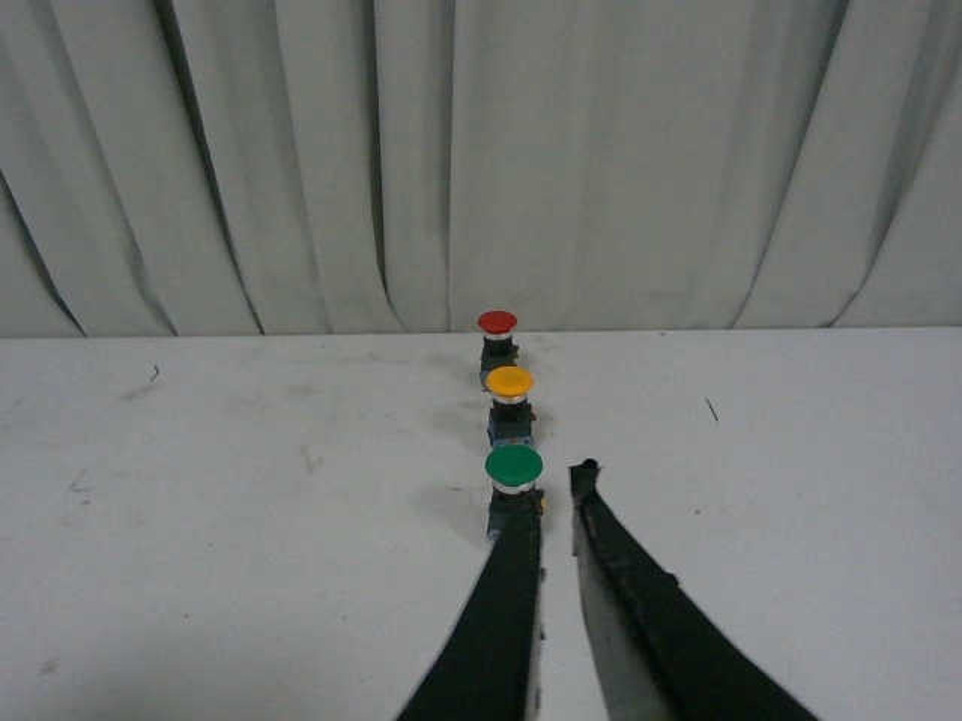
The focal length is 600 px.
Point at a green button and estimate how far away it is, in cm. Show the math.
Location: (513, 466)
Endpoints: (486, 466), (541, 466)
Size in the image = 541 - 486 = 55 px
True size ≈ 3.7 cm
Distance from the camera = focal length * true size / size in the image = 600 * 3.7 / 55 = 40.4 cm
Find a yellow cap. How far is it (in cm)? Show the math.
Location: (508, 382)
Endpoints: (487, 381), (532, 381)
Size in the image = 532 - 487 = 45 px
True size ≈ 3.7 cm
Distance from the camera = focal length * true size / size in the image = 600 * 3.7 / 45 = 49.3 cm
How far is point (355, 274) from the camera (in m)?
0.661
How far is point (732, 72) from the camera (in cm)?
54.7
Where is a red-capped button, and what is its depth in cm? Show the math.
Location: (496, 322)
Endpoints: (478, 322), (516, 322)
Size in the image = 516 - 478 = 38 px
True size ≈ 3.6 cm
Distance from the camera = focal length * true size / size in the image = 600 * 3.6 / 38 = 56.8 cm
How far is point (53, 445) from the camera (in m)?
0.554
